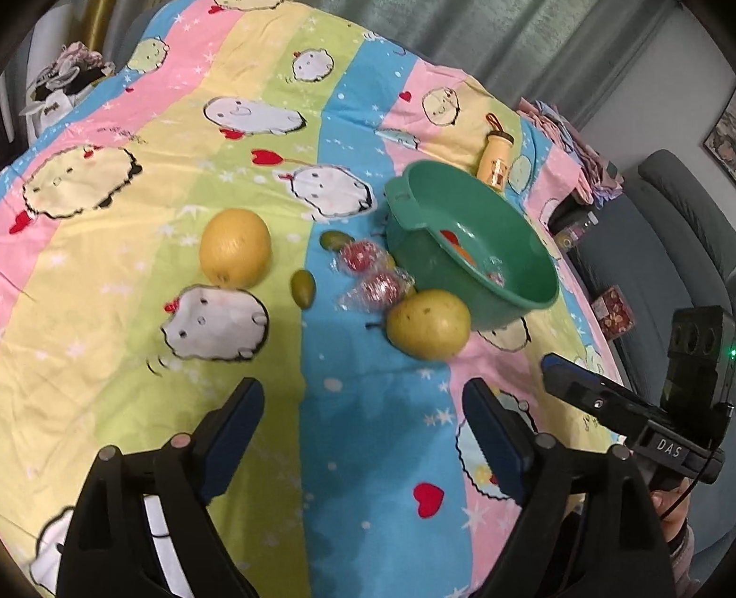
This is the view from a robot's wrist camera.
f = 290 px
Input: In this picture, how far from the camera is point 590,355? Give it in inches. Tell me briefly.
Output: From the lens, point 590,355 is about 16.0 inches away.
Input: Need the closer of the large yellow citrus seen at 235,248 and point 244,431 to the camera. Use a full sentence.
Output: Comparing the large yellow citrus seen at 235,248 and point 244,431, the smaller distance from the camera belongs to point 244,431.
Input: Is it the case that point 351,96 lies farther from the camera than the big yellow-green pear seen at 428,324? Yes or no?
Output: yes
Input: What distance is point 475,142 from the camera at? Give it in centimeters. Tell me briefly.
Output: Point 475,142 sits 56.1 centimeters from the camera.
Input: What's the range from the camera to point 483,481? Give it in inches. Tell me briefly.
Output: Measured from the camera, point 483,481 is 7.0 inches away.
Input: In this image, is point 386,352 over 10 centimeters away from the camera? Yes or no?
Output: yes
